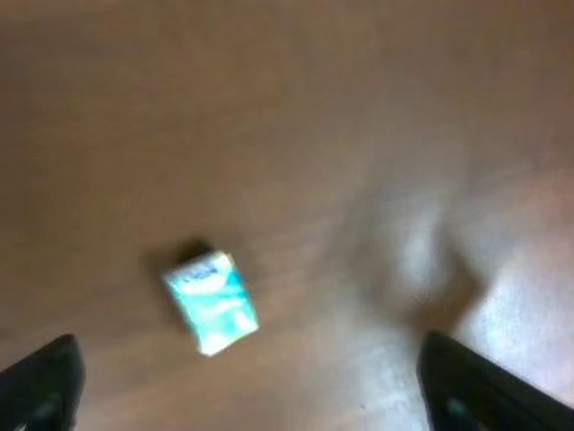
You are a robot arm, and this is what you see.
depth of the spot at pixel column 480, row 30 relative to the spot at pixel column 71, row 193, how much more
Roughly 4.0 in.
Range to the spot at pixel column 482, row 246?
Its depth is about 17.3 in.
depth from camera for the spot at pixel column 407, row 36
15.4 in.
Looking at this photo, would you say the spot at pixel column 348, row 357 is nearer to the camera than the spot at pixel column 74, row 149? Reply YES or NO.
NO.
How much distance separates the camera from the spot at pixel column 404, row 64?
Approximately 15.5 in.
Find the real distance, not the image one, between the spot at pixel column 404, row 64 and the spot at pixel column 407, row 36.
roughly 1.1 in
